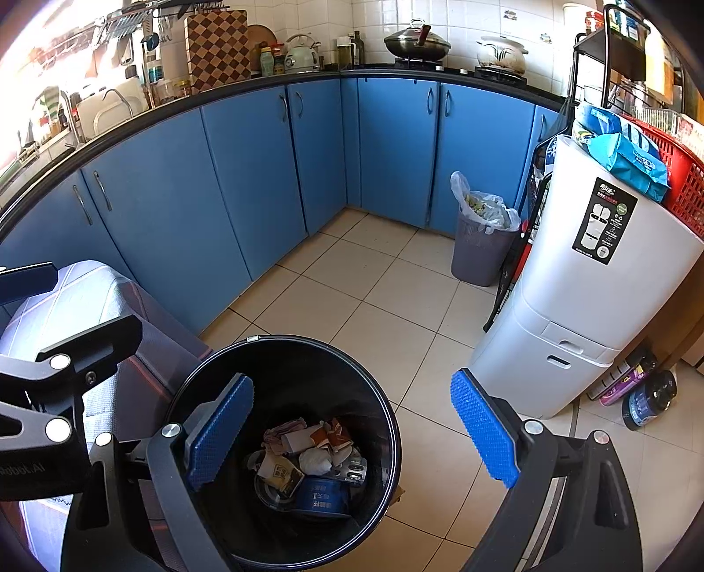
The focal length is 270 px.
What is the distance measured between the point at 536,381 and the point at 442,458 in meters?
0.326

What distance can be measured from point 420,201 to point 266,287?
0.795 meters

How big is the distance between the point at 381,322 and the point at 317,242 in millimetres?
553

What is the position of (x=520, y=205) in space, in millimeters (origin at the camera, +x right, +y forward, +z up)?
(670, 878, 374)

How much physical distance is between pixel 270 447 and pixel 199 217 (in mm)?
688

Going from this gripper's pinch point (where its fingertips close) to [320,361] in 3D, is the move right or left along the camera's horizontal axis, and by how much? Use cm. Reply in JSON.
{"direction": "left", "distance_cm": 3.2}

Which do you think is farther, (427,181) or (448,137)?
(427,181)

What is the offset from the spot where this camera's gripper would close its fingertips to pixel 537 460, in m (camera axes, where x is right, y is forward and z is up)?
(0.049, -0.079, -0.007)

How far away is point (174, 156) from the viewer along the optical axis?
54.3 cm

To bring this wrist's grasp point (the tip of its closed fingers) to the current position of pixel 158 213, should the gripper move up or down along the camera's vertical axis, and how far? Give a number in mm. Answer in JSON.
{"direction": "up", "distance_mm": 274}

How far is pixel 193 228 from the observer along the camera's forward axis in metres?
0.706

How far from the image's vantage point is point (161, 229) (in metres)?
0.606

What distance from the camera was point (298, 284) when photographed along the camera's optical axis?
3.542 ft

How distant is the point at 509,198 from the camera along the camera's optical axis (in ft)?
3.058

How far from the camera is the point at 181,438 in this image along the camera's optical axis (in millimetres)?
62

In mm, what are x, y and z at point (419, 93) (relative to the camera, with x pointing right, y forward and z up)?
(266, 818, 815)

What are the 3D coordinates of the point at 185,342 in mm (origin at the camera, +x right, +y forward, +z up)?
(-262, 364, -68)

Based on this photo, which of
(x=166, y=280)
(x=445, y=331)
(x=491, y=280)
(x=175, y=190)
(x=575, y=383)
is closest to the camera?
(x=575, y=383)

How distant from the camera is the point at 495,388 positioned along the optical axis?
2.221ft

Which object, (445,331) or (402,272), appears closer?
(445,331)

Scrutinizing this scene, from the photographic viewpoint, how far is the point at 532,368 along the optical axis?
54.8 centimetres

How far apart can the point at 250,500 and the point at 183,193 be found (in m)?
0.762

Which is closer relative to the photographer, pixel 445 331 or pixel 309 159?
pixel 445 331

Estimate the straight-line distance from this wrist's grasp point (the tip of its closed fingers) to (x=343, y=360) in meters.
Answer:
0.112

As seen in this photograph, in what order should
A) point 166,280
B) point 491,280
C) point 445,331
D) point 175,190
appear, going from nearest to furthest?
point 175,190 < point 166,280 < point 445,331 < point 491,280

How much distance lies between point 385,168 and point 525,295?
3.043 ft

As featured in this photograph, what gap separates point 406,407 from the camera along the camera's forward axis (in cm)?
72.6
